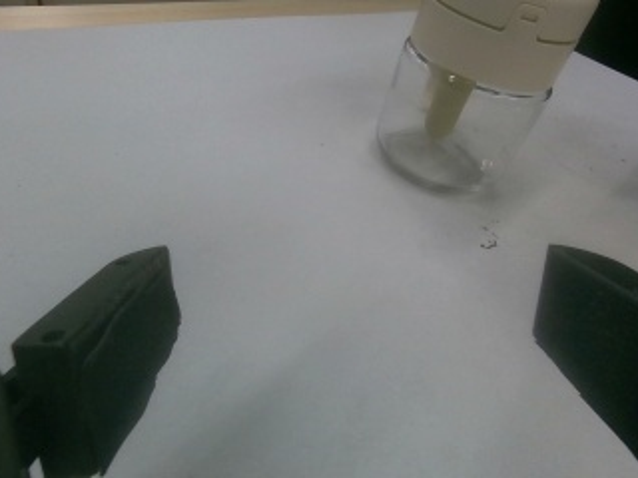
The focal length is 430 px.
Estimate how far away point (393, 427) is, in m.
0.154
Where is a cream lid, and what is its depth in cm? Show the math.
Location: (501, 42)
Edges: (413, 45), (575, 45)
Size in pixels = 575 - 413 = 162 px
Actual size ~ 7.5 cm
Depth = focal length * actual size / size in pixels = 430 * 7.5 / 162 = 19.9 cm
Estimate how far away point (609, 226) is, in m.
0.274
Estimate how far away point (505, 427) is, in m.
0.163
